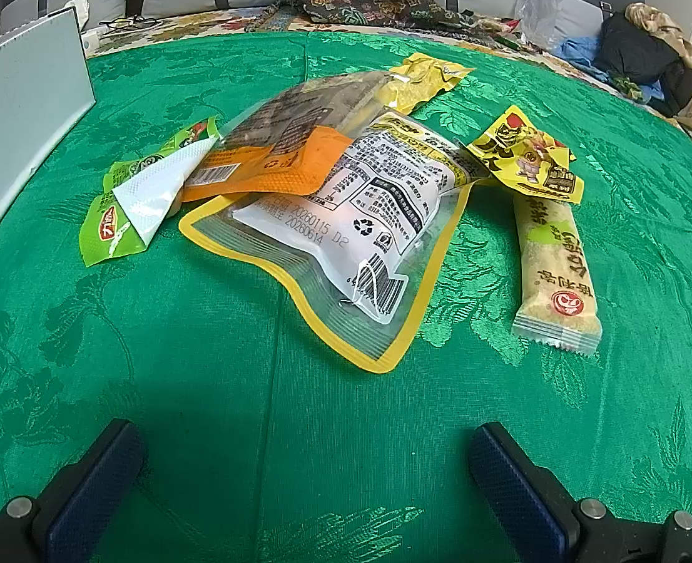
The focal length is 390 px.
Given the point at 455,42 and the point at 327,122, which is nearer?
the point at 327,122

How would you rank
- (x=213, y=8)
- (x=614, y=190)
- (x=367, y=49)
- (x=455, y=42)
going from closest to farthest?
(x=614, y=190) < (x=367, y=49) < (x=455, y=42) < (x=213, y=8)

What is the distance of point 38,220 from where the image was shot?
6.47 inches

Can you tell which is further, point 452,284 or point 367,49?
point 367,49

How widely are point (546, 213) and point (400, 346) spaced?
0.11 metres

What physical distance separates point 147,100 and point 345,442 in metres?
0.30

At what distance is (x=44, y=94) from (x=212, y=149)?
163 millimetres

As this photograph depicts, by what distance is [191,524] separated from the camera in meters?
0.09

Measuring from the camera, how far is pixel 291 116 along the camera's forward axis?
7.00 inches

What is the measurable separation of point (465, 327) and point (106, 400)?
0.433 ft

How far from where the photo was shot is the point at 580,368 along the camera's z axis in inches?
5.24

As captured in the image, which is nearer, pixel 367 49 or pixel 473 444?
pixel 473 444

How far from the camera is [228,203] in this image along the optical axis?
0.15 meters

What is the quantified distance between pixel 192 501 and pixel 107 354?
0.06 meters

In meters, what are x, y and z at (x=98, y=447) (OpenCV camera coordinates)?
(-0.064, 0.043, 0.079)

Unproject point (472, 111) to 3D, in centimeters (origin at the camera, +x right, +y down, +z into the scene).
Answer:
(10.5, -13.9, 28.2)

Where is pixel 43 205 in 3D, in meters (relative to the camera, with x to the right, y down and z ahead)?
(-0.175, -0.049, 0.172)

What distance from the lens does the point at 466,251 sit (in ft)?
0.55

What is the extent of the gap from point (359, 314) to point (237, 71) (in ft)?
0.95

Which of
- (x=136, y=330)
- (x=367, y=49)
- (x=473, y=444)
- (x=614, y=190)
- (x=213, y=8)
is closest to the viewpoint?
(x=473, y=444)

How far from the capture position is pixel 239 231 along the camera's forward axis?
0.14m

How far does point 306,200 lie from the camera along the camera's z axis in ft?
0.48

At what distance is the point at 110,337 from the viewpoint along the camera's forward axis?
12.3 cm
